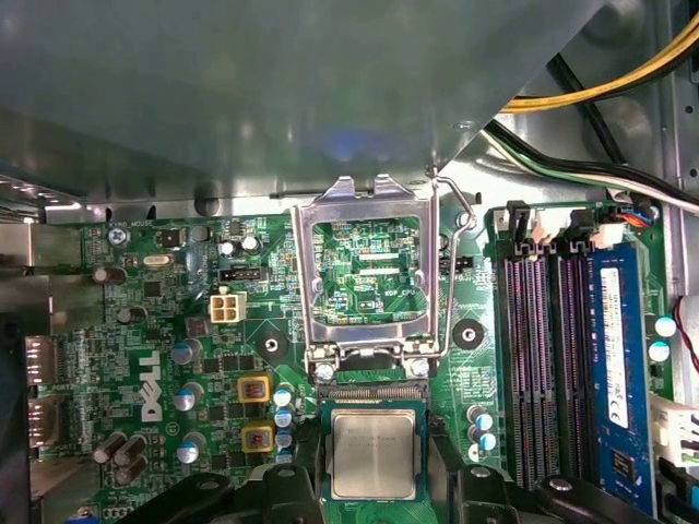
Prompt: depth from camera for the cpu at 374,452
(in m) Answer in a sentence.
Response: Seen from the camera, the cpu at 374,452 lies at a depth of 0.153 meters.

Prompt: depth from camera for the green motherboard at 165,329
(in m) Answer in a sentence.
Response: Seen from the camera, the green motherboard at 165,329 lies at a depth of 0.164 meters.

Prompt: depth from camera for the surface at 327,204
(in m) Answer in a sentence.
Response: Seen from the camera, the surface at 327,204 lies at a depth of 0.141 meters.

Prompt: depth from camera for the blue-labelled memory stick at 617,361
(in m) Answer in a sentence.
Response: Seen from the camera, the blue-labelled memory stick at 617,361 lies at a depth of 0.145 meters.

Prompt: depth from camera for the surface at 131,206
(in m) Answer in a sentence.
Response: Seen from the camera, the surface at 131,206 lies at a depth of 0.170 meters.

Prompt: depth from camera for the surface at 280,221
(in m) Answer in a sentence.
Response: Seen from the camera, the surface at 280,221 lies at a depth of 0.166 meters.

